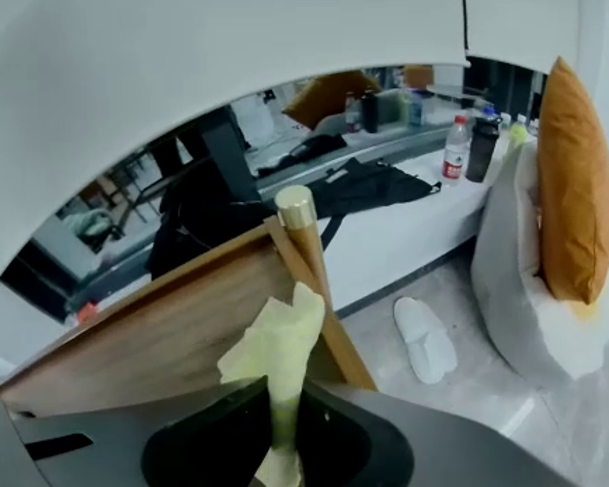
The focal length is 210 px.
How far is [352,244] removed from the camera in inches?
22.81

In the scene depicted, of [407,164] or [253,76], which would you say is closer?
[253,76]

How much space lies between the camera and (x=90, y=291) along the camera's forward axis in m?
0.573

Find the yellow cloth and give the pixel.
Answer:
(278, 331)

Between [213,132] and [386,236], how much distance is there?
536 millimetres

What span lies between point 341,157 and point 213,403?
0.833 metres

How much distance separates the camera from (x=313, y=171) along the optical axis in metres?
0.739

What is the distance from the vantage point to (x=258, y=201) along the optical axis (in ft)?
2.003

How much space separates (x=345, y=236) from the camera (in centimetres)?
57.1

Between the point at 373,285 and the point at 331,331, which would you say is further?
the point at 373,285

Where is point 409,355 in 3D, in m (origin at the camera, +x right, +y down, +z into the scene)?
(0.368, 0.373, 0.636)

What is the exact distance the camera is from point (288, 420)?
0.084m

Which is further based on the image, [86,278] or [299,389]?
[86,278]

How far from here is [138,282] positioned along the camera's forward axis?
0.605m

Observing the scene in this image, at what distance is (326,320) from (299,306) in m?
0.018

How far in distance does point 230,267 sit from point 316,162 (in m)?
0.717

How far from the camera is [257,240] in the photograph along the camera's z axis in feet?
0.560

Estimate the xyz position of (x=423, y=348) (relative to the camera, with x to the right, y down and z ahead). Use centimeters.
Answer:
(41.4, 34.5, 62.9)
